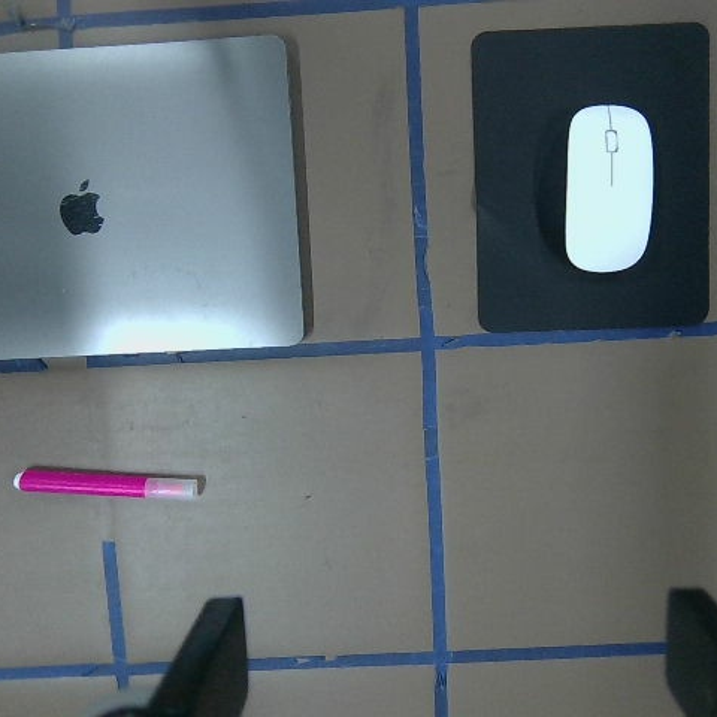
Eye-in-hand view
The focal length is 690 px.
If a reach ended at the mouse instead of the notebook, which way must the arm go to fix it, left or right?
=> left
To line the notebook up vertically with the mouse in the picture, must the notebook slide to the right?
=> yes
